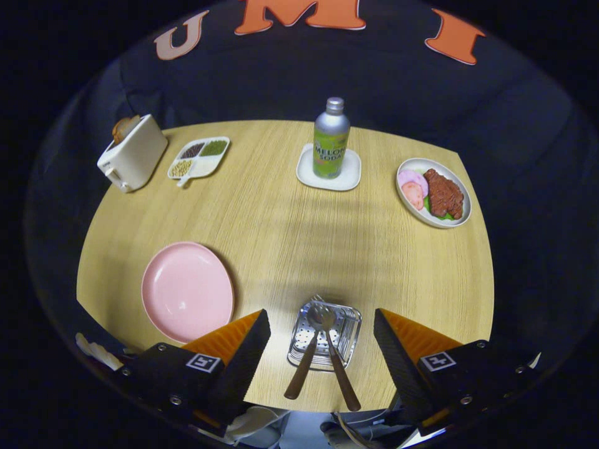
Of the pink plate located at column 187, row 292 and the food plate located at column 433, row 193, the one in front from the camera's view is the pink plate.
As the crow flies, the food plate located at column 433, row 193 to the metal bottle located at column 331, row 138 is 9.9 inches.
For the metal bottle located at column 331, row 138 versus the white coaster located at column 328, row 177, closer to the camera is the metal bottle.
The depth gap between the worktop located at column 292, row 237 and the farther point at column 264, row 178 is 2.7 inches.
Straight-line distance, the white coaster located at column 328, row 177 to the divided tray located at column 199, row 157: 12.8 inches.
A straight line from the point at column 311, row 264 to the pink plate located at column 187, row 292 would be 9.1 inches long.
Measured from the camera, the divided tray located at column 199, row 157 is 17.6 inches away.
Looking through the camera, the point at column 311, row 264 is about 13.0 inches away.
